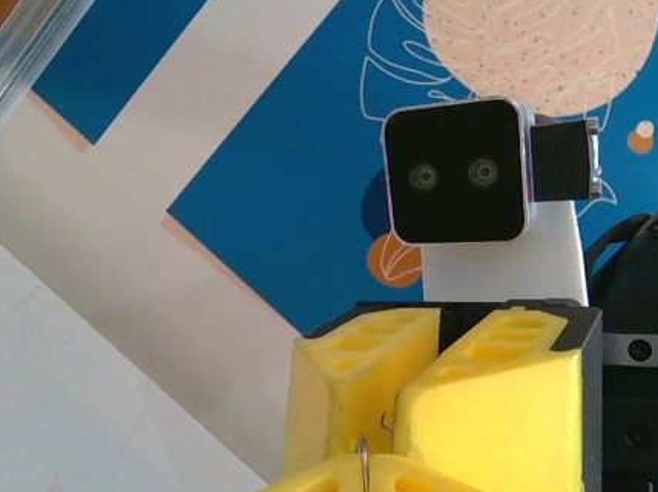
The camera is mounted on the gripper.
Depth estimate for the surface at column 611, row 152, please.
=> 61.6 cm
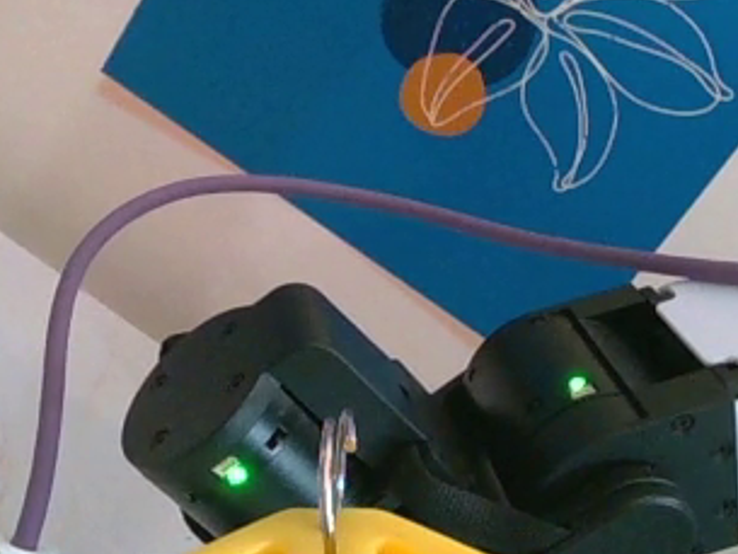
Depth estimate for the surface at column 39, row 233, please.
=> 76.2 cm
